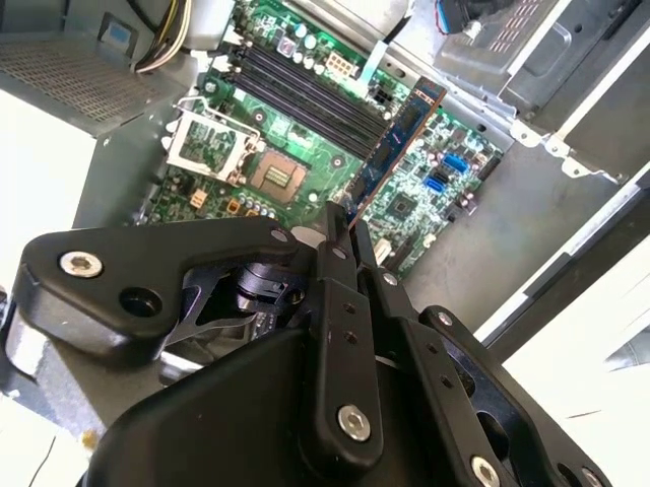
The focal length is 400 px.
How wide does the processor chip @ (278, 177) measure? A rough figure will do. 4cm.
